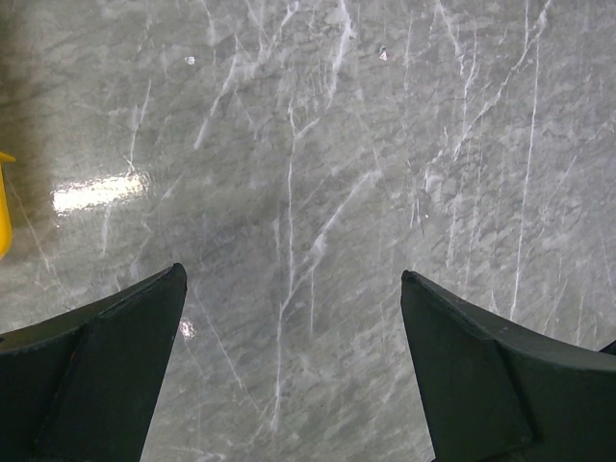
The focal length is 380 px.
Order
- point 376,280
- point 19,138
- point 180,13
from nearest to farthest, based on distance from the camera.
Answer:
1. point 19,138
2. point 180,13
3. point 376,280

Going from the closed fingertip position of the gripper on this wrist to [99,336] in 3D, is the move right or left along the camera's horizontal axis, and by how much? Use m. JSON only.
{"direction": "left", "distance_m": 0.043}

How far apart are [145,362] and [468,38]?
0.43 m

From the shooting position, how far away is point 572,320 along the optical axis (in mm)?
478

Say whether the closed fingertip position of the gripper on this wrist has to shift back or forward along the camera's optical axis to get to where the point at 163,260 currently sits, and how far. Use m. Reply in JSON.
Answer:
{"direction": "forward", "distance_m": 0.135}

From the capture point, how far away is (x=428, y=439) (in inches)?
15.52

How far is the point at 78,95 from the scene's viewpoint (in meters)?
0.26

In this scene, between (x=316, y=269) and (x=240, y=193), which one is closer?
(x=240, y=193)

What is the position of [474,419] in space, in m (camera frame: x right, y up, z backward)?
(0.038, -0.042, -0.085)

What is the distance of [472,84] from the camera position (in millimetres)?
395

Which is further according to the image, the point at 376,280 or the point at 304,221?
the point at 376,280

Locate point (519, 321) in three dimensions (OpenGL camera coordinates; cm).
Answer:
(25.0, -10.4, -44.0)

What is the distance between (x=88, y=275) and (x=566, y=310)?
531mm

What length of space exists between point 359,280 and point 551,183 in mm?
287

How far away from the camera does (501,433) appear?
0.07m

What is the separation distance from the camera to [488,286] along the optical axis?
0.42 meters

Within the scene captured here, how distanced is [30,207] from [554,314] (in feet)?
1.81

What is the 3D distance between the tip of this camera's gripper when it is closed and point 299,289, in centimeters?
18.2

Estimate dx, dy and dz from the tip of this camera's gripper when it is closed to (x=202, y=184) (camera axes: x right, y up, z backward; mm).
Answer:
(-75, 56, -144)

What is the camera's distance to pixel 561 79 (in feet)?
1.48

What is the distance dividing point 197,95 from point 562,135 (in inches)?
16.94

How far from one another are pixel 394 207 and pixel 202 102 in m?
0.20

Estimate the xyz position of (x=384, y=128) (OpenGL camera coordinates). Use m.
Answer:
(0.074, 0.099, -0.355)

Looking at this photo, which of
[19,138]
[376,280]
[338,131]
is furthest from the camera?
[376,280]

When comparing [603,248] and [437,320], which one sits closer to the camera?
[437,320]

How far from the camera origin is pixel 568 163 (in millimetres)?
462

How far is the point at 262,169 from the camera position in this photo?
12.26 inches
